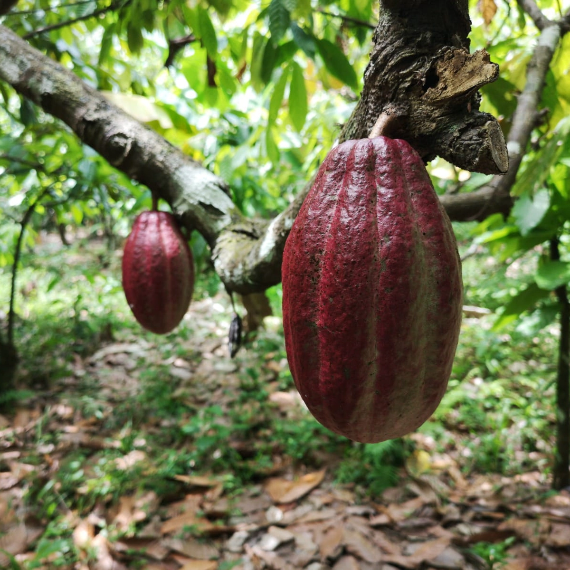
The range from the camera to point (462, 139) is 24.6 in.
The thin branch seen at (17, 260) is at a depth of 70.0 in.
The distance between the camera and point (487, 143) comes out to 23.9 in.
The segment joining the thin branch seen at (17, 260) and point (432, 32) has a length of 57.3 in.
In the real scene, point (487, 143) and point (338, 170) are separated by 5.8 in, point to point.
Point (338, 170) sits 25.5 in from the camera.
